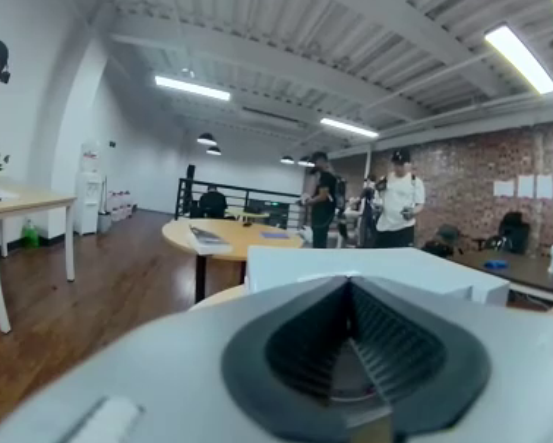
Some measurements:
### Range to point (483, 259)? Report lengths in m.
Roughly 1.19 metres from the viewpoint.

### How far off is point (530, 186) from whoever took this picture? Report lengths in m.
It's roughly 1.57 metres from the lens.

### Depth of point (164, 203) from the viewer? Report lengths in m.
Roughly 5.37 metres from the viewpoint.

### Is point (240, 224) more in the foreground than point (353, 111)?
Yep.

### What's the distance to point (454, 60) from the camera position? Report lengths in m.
That's 1.32 metres.

